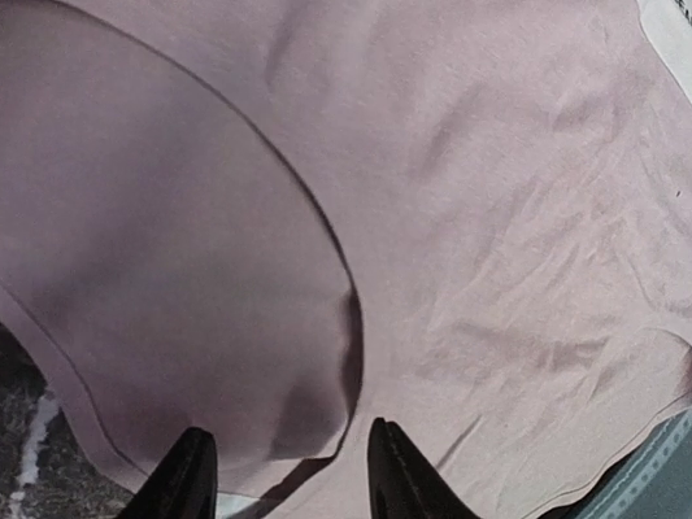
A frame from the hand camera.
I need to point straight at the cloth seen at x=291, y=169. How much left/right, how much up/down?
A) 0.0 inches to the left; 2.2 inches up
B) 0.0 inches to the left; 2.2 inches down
A
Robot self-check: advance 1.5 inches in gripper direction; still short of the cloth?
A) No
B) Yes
A
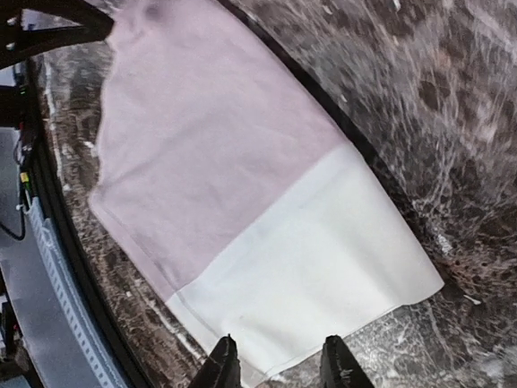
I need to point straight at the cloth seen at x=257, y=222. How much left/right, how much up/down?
0.5 inches to the left; 0.4 inches up.
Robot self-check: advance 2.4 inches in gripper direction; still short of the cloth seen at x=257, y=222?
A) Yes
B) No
A
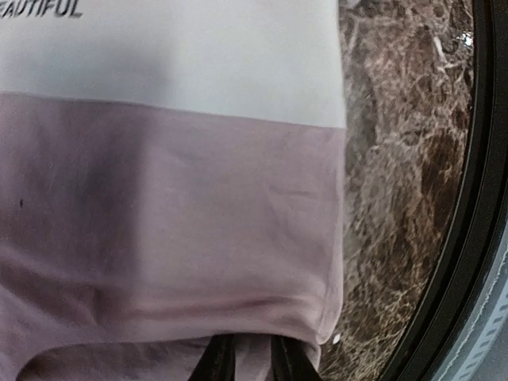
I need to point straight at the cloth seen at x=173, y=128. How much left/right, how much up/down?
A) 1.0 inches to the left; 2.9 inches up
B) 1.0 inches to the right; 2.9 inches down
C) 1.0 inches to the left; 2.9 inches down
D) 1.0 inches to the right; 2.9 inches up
A
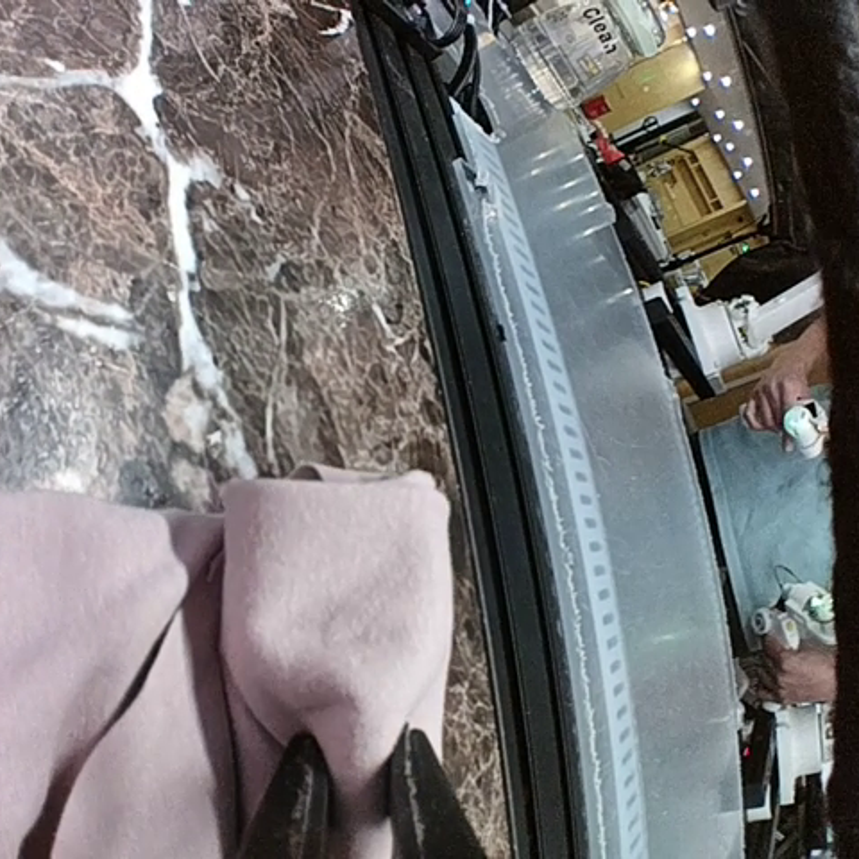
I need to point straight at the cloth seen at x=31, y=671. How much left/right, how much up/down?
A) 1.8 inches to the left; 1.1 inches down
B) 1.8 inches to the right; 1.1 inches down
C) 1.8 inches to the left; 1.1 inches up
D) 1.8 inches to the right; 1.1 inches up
C
